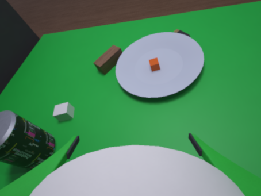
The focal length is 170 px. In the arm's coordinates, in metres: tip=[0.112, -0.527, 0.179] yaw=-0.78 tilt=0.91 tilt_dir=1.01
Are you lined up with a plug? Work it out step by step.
Plug: at (181, 32)
Going straight down, the gripper lands at: (166, 179)
Gap right in the image ≈ 0.083 m
Gap up in the image ≈ 0.321 m
Image right, in the arm's axes = (cos(yaw), sin(yaw)) = (cos(-0.78), sin(-0.78)) = (0.711, -0.703)
Image up, in the arm's axes = (-sin(yaw), cos(yaw)) = (0.703, 0.711)
Move = gap right × image right + gap up × image up = 0.083 × (0.711, -0.703) + 0.321 × (0.703, 0.711) = (0.285, 0.170) m
Goal = tip + move = (0.112, -0.527) + (0.285, 0.170) = (0.397, -0.357) m
Distance to move = √(0.285² + 0.170²) = 0.332 m
Lined up (within 0.02 m)? 0.332 ≥ 0.02, so no
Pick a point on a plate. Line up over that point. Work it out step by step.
Plate: at (172, 60)
Going straight down, the gripper lands at: (166, 179)
Gap right in the image ≈ 0.047 m
Gap up in the image ≈ 0.240 m
Image right, in the arm's axes = (cos(yaw), sin(yaw)) = (cos(-0.78), sin(-0.78)) = (0.711, -0.703)
Image up, in the arm's axes = (-sin(yaw), cos(yaw)) = (0.703, 0.711)
Move = gap right × image right + gap up × image up = 0.047 × (0.711, -0.703) + 0.240 × (0.703, 0.711) = (0.202, 0.138) m
Goal = tip + move = (0.112, -0.527) + (0.202, 0.138) = (0.314, -0.389) m
Distance to move = √(0.202² + 0.138²) = 0.245 m
Lined up already (within 0.02 m)? 0.245 ≥ 0.02, so no
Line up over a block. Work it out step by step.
Block: at (154, 64)
Going straight down, the gripper lands at: (166, 179)
Gap right in the image ≈ 0.008 m (measured in the arm's xy plane; from this camera angle, the point appears left of the landing spot)
Gap up in the image ≈ 0.218 m
Image right, in the arm's axes = (cos(yaw), sin(yaw)) = (cos(-0.78), sin(-0.78)) = (0.711, -0.703)
Image up, in the arm's axes = (-sin(yaw), cos(yaw)) = (0.703, 0.711)
Move = gap right × image right + gap up × image up = 0.008 × (0.711, -0.703) + 0.218 × (0.703, 0.711) = (0.159, 0.149) m
Goal = tip + move = (0.112, -0.527) + (0.159, 0.149) = (0.271, -0.378) m
Distance to move = √(0.159² + 0.149²) = 0.218 m
Lined up already (within 0.02 m)? 0.218 ≥ 0.02, so no
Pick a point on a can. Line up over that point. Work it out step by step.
Can: at (16, 141)
Going straight down, the gripper lands at: (166, 179)
Gap right in the image ≈ -0.215 m
Gap up in the image ≈ 0.055 m
Image right, in the arm's axes = (cos(yaw), sin(yaw)) = (cos(-0.78), sin(-0.78)) = (0.711, -0.703)
Image up, in the arm's axes = (-sin(yaw), cos(yaw)) = (0.703, 0.711)
Move = gap right × image right + gap up × image up = -0.215 × (0.711, -0.703) + 0.055 × (0.703, 0.711) = (-0.114, 0.190) m
Goal = tip + move = (0.112, -0.527) + (-0.114, 0.190) = (-0.002, -0.337) m
Distance to move = √((-0.114)² + 0.190²) = 0.222 m
Lined up already (within 0.02 m)? 0.222 ≥ 0.02, so no
